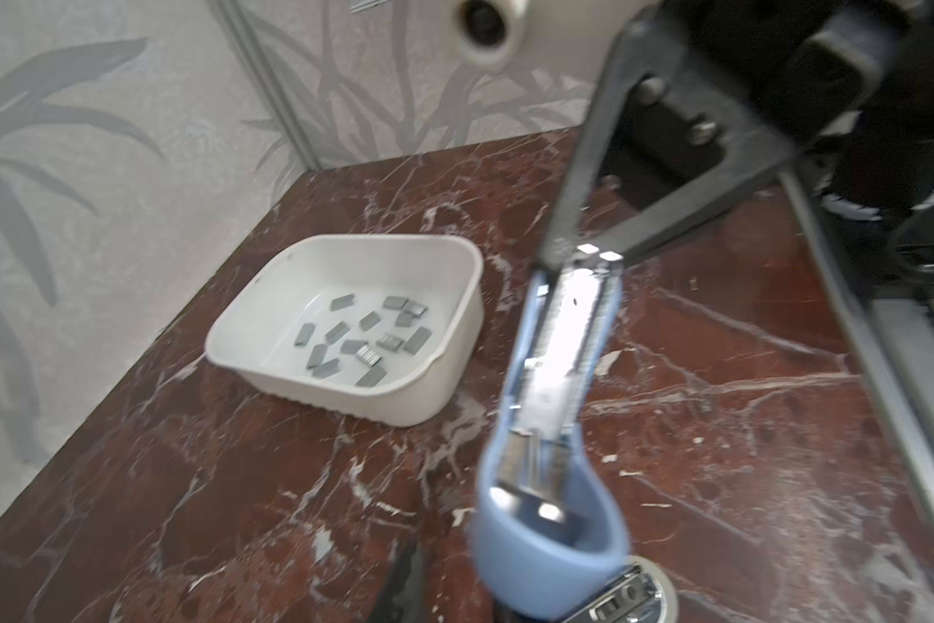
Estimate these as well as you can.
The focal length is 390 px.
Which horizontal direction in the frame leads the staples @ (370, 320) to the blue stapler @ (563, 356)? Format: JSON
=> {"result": "right"}
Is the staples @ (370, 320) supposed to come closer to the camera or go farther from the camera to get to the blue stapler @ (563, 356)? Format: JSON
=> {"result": "closer"}
